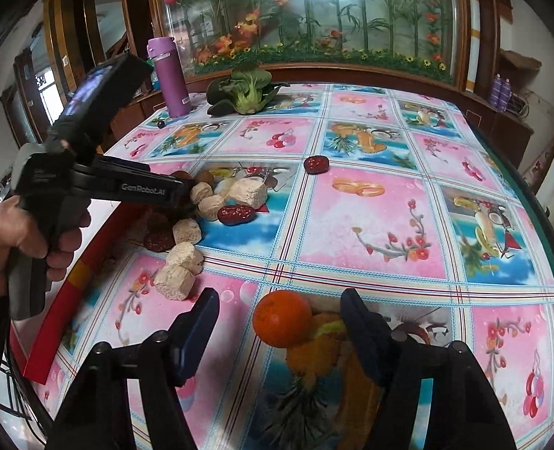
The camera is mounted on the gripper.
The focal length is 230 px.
The estimated distance from the surface at 374,262 to the lone orange located at 282,318 is 8.8 cm.
Comparing the surface at 374,262 with the lone orange located at 282,318, the object at greater depth is the surface at 374,262.
Of the surface at 109,104 and the surface at 172,354, the one with the larger depth is the surface at 109,104.
Between the surface at 332,363 and the surface at 248,316, the one lying at greater depth is the surface at 248,316.
Out of the surface at 333,107 and the surface at 243,412, closest to the camera is the surface at 243,412.
